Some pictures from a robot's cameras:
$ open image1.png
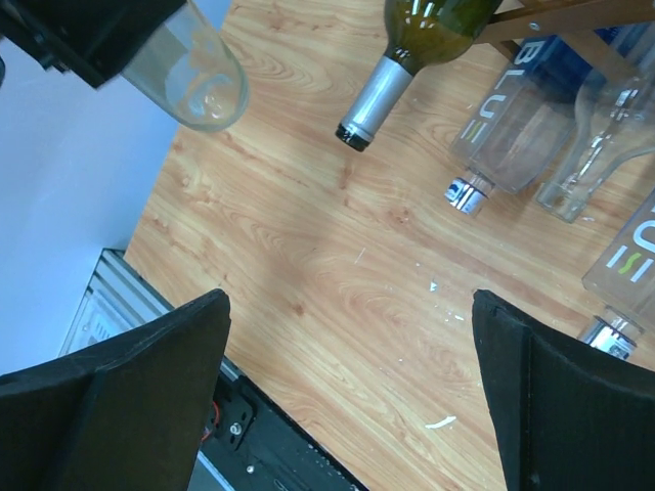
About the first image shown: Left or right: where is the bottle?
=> left
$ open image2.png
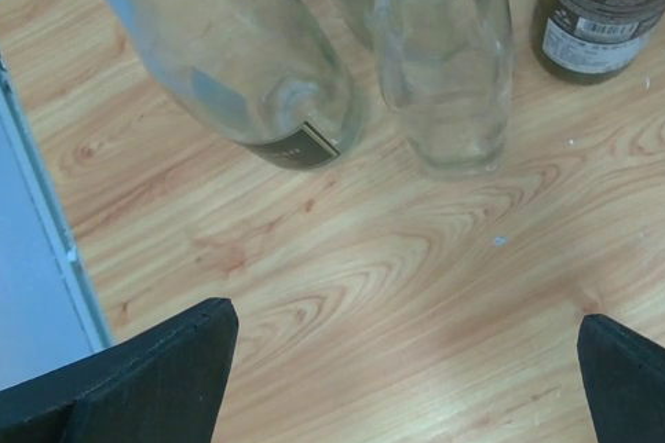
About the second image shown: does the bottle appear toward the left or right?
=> left
